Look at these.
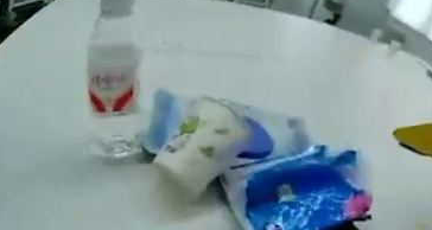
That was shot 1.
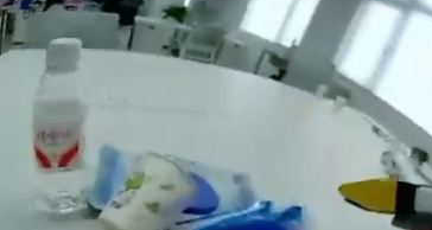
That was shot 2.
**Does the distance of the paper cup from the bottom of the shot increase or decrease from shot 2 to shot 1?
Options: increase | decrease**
increase

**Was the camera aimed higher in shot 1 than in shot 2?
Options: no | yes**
no

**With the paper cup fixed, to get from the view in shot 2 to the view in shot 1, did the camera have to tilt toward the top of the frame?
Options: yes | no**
no

